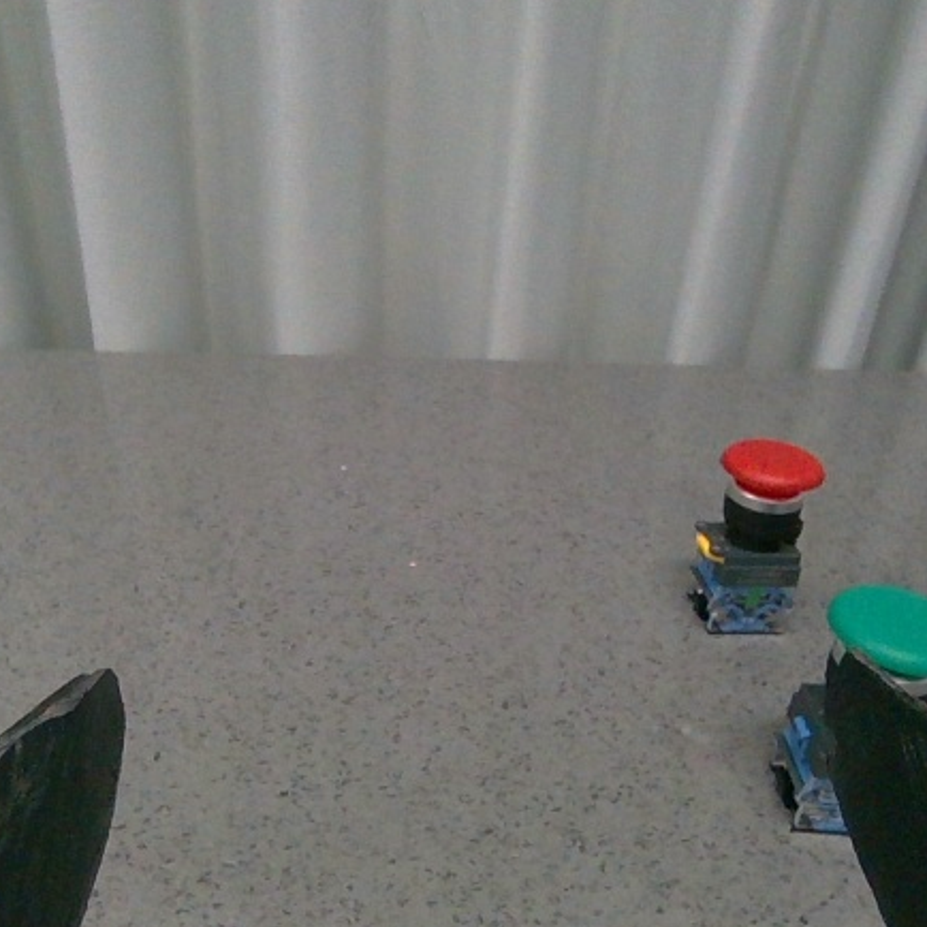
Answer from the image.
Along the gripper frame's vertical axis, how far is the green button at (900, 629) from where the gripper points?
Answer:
Down: 0.087 m.
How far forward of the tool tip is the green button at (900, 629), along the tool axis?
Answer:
0.117 m.
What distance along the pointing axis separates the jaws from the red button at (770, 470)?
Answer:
0.211 m.
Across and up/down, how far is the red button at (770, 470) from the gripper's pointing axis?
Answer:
Right: 0.139 m and down: 0.083 m.
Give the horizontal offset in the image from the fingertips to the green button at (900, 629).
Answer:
Right: 0.141 m.
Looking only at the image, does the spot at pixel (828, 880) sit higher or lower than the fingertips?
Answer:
Lower.
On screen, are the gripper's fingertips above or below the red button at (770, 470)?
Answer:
Below.
